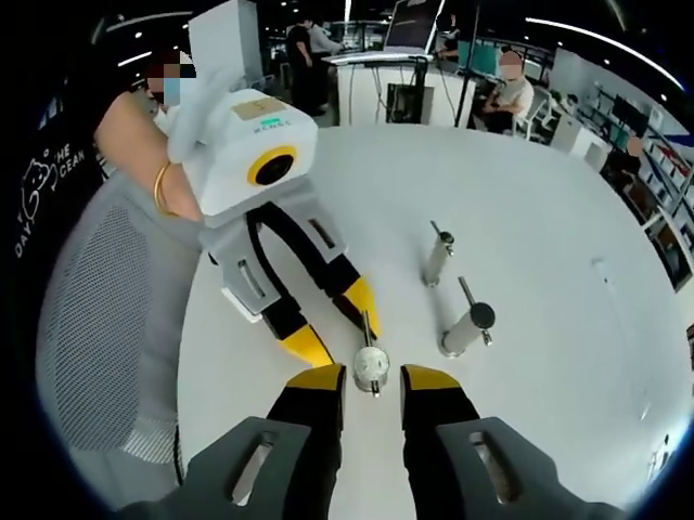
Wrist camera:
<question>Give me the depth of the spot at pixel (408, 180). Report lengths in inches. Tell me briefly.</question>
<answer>Looking through the camera, the spot at pixel (408, 180) is about 12.6 inches away.</answer>
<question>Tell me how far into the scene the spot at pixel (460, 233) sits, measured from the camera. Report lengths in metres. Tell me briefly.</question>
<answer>Looking through the camera, the spot at pixel (460, 233) is about 0.258 metres away.</answer>
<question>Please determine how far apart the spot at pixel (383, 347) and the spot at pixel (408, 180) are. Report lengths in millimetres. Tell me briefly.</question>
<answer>Between the spot at pixel (383, 347) and the spot at pixel (408, 180), the distance is 243 millimetres.</answer>
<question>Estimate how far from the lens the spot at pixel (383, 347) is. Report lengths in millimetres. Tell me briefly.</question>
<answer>The distance from the camera to the spot at pixel (383, 347) is 184 millimetres.</answer>
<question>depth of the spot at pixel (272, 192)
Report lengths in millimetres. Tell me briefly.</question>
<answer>The range from the camera to the spot at pixel (272, 192) is 131 millimetres.</answer>
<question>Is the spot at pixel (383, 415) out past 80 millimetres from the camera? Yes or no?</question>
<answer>Yes</answer>
